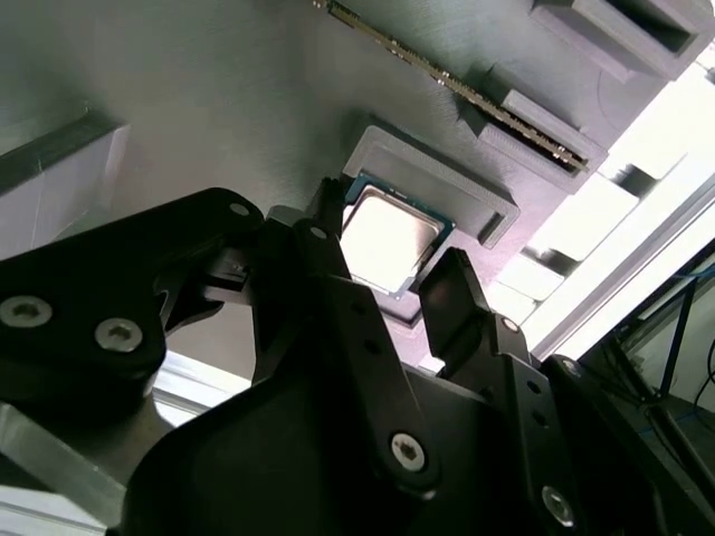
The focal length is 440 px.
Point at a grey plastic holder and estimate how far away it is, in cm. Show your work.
Location: (388, 155)
Endpoints: (356, 143), (511, 224)
Apparent span = √((511 - 356)² + (224 - 143)²) = 175 px
Physical span ≈ 5.7 cm
Distance = focal length · physical span / apparent span = 440 · 5.7 / 175 = 14.3 cm
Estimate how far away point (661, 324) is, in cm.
108.9
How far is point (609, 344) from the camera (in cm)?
112.7
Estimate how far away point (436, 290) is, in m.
0.15
